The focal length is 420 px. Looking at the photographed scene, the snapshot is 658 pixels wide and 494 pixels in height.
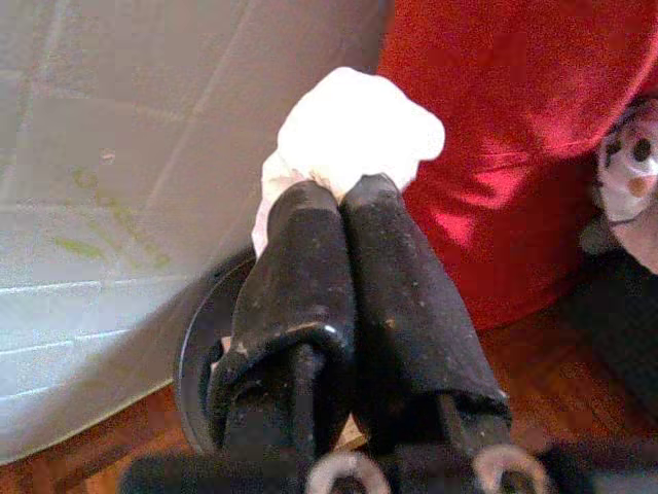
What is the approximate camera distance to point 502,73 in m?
0.249

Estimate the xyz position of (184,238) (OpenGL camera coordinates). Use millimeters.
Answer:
(-145, 9, -416)

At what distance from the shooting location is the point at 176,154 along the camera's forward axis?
330 millimetres

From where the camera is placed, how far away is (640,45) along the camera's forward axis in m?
0.236

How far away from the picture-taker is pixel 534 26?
0.716 ft

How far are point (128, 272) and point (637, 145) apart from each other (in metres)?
0.494

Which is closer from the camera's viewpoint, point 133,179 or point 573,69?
point 573,69

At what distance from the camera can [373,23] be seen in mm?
333

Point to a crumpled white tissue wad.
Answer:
[352,130]

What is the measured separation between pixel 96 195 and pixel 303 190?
30.2cm

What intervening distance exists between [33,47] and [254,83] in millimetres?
141

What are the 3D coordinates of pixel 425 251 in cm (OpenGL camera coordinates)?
(1.5, -0.1, -6.5)

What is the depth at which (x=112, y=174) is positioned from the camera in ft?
1.023

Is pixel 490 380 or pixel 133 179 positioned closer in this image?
pixel 490 380

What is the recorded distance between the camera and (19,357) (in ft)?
1.382

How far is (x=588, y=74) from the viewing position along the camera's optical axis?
9.99 inches

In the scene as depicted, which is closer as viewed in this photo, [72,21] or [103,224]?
[72,21]

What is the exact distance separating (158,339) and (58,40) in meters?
0.406
